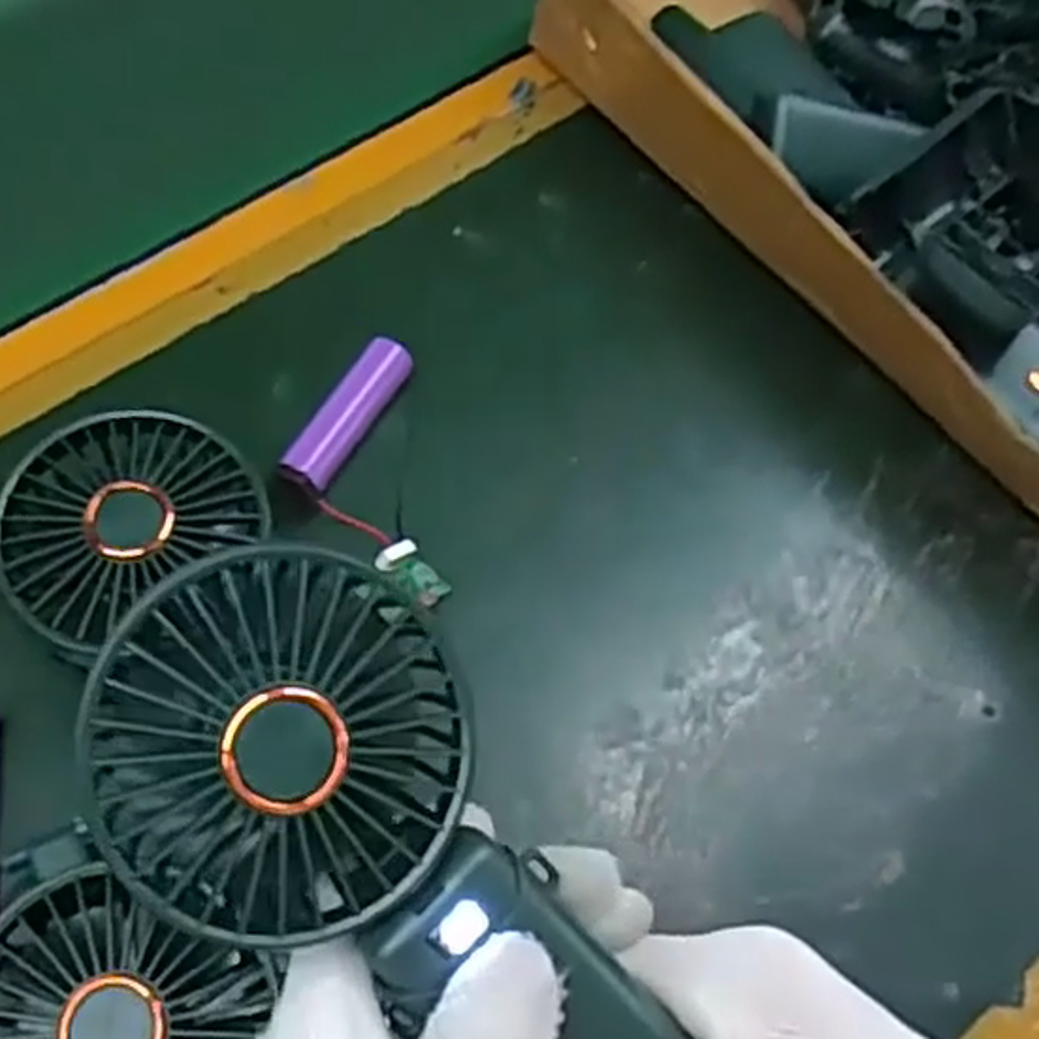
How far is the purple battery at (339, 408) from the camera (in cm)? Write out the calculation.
Edge pixels: (399, 343), (298, 480)
Real size ≈ 6.3 cm
Size in the image = √((399 - 298)² + (480 - 343)²) = 170 px
Focal length ≈ 1160 px
Depth = focal length × real size / size in the image = 1160 × 6.3 / 170 = 43.0 cm
